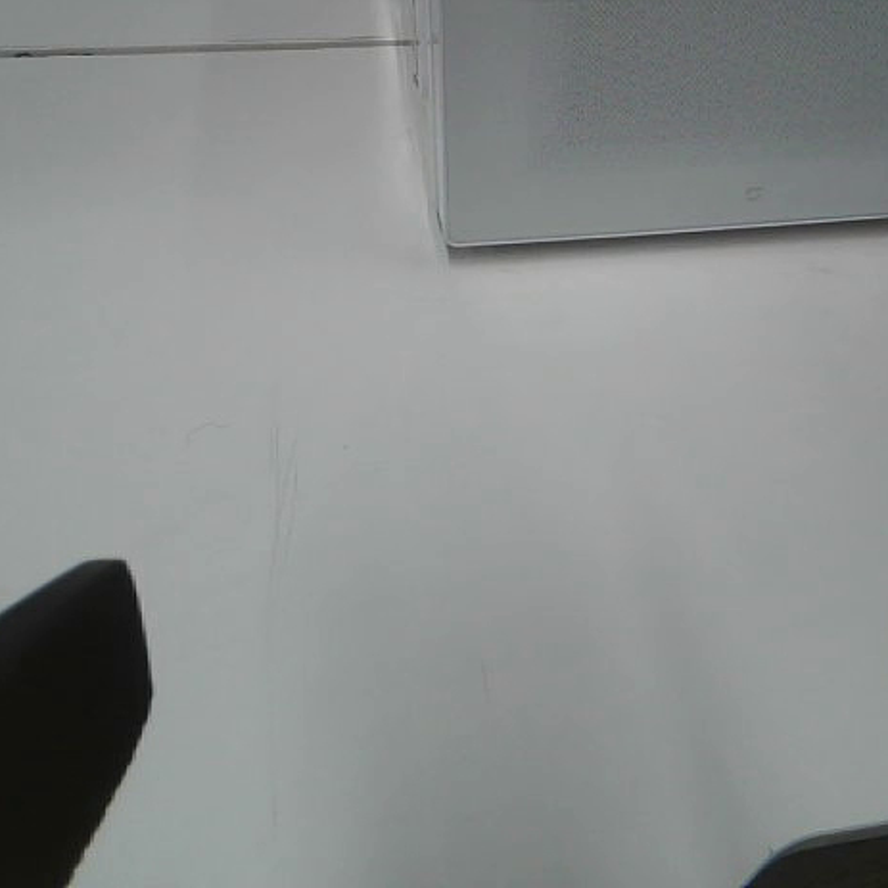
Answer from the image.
Straight-line range from the fingertips to the microwave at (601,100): 38cm.
